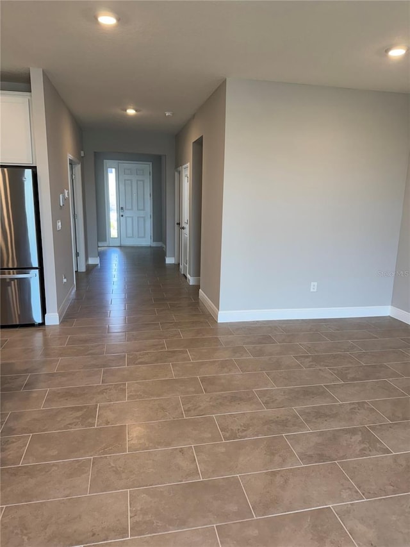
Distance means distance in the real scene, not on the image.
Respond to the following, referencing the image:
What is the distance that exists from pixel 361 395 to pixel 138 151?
6.11 meters

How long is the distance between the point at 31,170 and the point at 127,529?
3.27 meters

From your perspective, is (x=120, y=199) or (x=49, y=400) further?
(x=120, y=199)

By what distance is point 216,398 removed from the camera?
263 cm

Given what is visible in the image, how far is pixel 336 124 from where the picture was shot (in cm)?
404

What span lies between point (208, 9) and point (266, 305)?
2.97 meters

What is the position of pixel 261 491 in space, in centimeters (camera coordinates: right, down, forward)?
(28, 109, 181)

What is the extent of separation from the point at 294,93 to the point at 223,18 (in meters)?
1.68

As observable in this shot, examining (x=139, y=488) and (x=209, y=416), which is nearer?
(x=139, y=488)

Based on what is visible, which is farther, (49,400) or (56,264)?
(56,264)

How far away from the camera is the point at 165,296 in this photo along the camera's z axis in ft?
17.2

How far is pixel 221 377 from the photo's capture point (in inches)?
116

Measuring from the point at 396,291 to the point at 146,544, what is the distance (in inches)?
163

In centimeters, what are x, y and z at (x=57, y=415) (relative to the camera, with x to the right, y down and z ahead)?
(-97, 93, 238)

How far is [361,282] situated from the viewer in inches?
178

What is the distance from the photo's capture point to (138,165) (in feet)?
33.3

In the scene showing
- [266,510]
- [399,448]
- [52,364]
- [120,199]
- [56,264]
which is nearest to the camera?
[266,510]

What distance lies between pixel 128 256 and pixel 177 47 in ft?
19.9

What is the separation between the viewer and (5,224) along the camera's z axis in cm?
365

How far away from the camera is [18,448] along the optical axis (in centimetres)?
205

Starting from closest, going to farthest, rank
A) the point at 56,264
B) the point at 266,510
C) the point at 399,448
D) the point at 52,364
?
the point at 266,510 < the point at 399,448 < the point at 52,364 < the point at 56,264

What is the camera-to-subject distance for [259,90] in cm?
378

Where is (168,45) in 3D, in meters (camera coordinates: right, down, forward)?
(-0.29, -1.81, 2.87)
